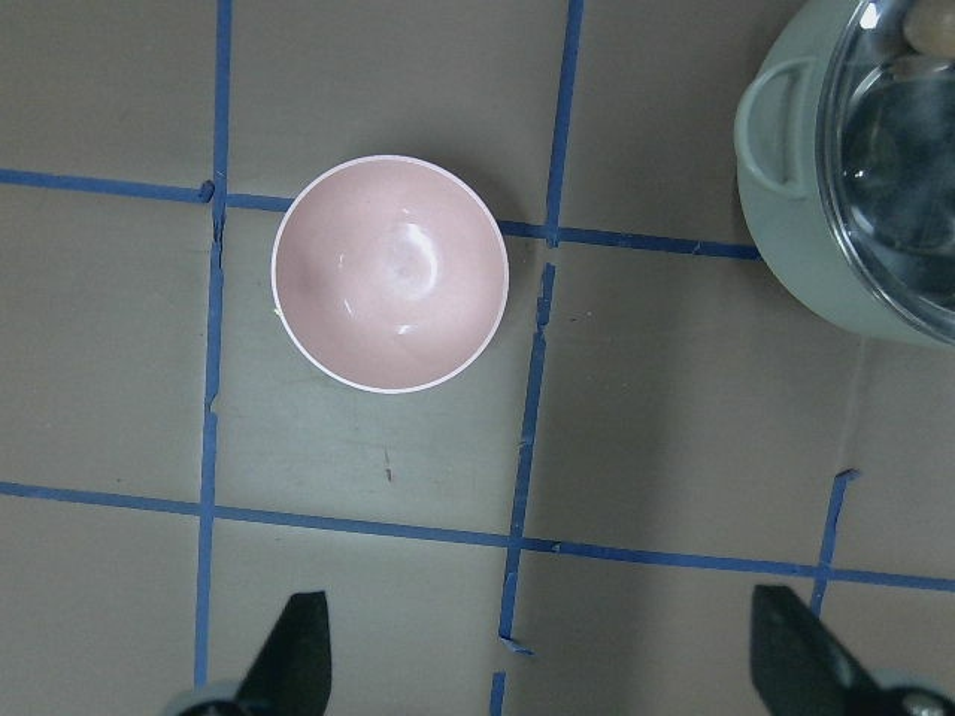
I'd like the distance from the camera to the pink bowl seen at (x=390, y=257).
Answer:
49 cm.
For the gripper to line up with the pink bowl seen at (x=390, y=257), what vertical move in the end effector's frame is needed?
Answer:
Up 10 cm.
Work out how the tool tip must move in its own frame to touch the tan egg seen at (x=930, y=41).
Answer:
Right 25 cm / up 22 cm / forward 27 cm.
how far left or right do the fingers have to go to be in line with the pink bowl seen at (x=390, y=257)
Answer:
Left 8 cm.
Which way is the lid seen at (x=887, y=111) from the fingertips, left or right, and how far?
Answer:
Right 24 cm.
Give the vertical distance between the gripper's pointing direction and the lid seen at (x=887, y=111) in the hand-mounted camera view.
Answer:
Up 18 cm.
